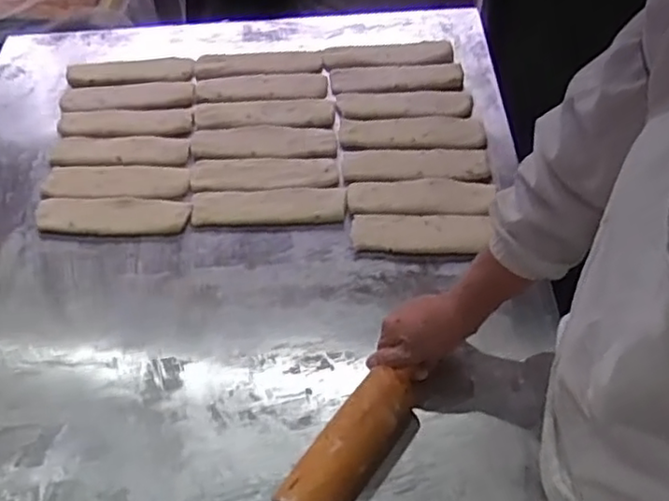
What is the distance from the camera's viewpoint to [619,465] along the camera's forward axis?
1.311 ft

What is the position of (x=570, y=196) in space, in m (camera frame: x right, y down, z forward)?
(0.180, -0.041, 0.509)

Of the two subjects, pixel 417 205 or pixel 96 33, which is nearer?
pixel 417 205

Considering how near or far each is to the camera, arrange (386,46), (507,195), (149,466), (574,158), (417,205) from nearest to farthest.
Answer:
1. (574,158)
2. (507,195)
3. (149,466)
4. (417,205)
5. (386,46)

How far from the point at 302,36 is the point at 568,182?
2.352ft

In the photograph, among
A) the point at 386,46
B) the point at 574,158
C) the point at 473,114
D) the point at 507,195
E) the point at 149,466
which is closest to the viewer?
the point at 574,158

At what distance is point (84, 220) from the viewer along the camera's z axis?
89.0 centimetres

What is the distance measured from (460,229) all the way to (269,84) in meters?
0.395

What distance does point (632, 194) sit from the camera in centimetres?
35.2

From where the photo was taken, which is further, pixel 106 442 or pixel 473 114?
pixel 473 114

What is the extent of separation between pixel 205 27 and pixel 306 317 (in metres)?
0.593

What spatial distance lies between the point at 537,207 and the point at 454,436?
266mm

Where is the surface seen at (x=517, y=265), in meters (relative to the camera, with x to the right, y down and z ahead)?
(0.163, 0.014, 0.597)

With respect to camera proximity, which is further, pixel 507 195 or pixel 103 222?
pixel 103 222

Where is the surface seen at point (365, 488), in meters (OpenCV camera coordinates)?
(0.030, 0.232, 0.650)

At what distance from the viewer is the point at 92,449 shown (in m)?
0.699

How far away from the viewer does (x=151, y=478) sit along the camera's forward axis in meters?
0.676

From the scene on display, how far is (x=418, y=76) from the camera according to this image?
3.331ft

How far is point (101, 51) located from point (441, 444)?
84.6cm

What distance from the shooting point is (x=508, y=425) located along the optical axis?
68.4 cm

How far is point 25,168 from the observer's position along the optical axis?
3.130 ft

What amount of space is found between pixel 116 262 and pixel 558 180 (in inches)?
22.51

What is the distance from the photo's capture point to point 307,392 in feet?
2.367
